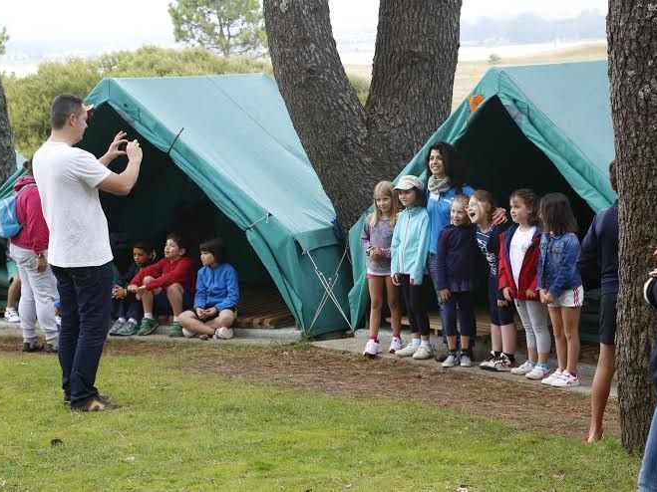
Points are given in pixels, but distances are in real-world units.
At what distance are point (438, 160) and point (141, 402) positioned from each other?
9.76 ft

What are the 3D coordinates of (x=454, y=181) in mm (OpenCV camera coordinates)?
(948, -485, 8553)

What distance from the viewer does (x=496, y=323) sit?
8190 mm

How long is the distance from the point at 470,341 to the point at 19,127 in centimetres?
1842

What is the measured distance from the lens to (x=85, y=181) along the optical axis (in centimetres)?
652

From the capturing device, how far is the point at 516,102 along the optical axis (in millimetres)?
8325

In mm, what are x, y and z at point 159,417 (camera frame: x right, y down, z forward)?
(-971, 986, 6475)

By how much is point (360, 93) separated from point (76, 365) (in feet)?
75.7

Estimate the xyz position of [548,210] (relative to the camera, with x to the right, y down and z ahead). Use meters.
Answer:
(1.46, -0.23, 7.52)

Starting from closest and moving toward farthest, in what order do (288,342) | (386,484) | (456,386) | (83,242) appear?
(386,484)
(83,242)
(456,386)
(288,342)

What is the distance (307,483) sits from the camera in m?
5.03

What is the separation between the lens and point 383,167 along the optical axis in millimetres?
10055

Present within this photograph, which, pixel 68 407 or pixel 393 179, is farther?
pixel 393 179

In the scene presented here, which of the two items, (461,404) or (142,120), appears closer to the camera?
(461,404)

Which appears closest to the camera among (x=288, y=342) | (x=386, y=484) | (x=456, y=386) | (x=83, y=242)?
(x=386, y=484)

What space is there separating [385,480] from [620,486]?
40.2 inches

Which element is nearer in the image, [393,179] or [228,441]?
[228,441]

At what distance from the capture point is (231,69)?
29436 mm

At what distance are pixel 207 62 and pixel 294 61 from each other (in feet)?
68.5

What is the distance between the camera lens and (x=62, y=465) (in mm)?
5521

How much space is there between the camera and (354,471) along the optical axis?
5244 mm

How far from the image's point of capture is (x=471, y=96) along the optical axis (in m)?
8.54

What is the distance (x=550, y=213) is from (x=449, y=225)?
1045 millimetres
